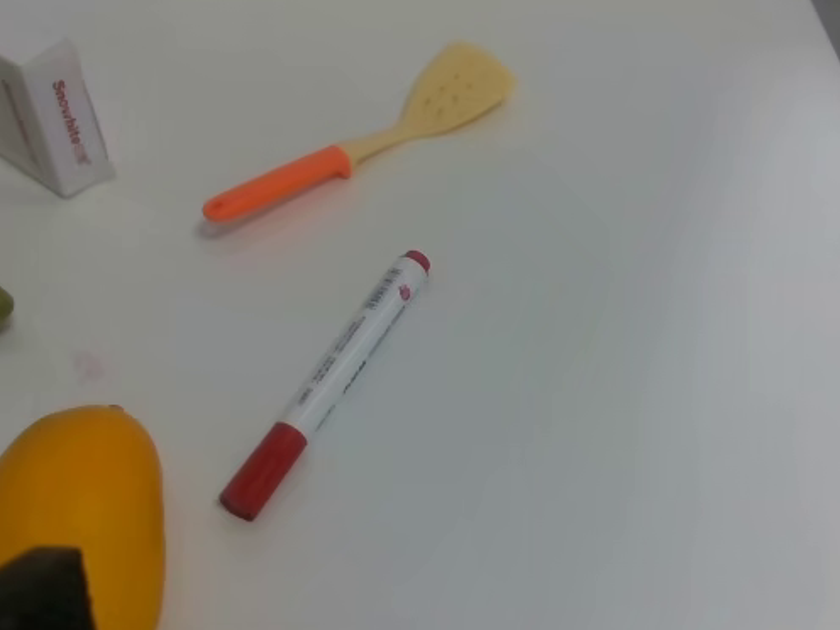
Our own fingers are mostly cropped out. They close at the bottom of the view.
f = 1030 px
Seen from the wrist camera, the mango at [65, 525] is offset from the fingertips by fourteen centimetres left.
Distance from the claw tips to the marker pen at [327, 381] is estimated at thirty-one centimetres.
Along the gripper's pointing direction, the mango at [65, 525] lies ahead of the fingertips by nineteen centimetres.
